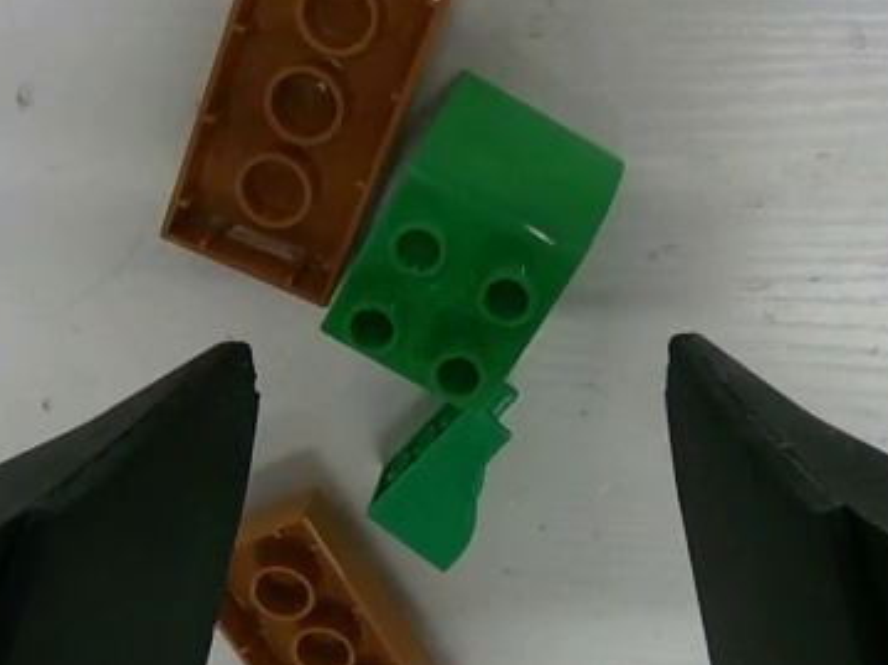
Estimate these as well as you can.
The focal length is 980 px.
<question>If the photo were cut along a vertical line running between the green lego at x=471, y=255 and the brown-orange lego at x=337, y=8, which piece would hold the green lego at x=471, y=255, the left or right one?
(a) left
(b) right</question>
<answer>b</answer>
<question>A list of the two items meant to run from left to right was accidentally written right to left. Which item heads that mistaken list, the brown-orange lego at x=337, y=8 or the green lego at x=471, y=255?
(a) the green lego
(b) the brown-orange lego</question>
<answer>a</answer>
